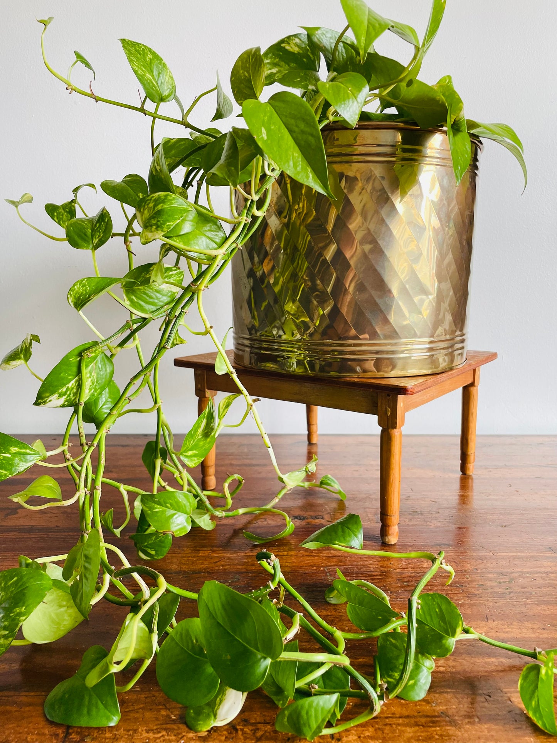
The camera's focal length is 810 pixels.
Prompt: Say the depth of the yellow-green variegated leaf at (53, 612). Measure in inches. Just the number.
Response: 26.1

Prompt: Say the depth of the wooden stool top at (345, 382). Measure in inches. Just the number.
Response: 32.9

Prompt: Say the depth of the wooden plant stand at (361, 402). Measure in inches. Just the number.
Response: 33.3

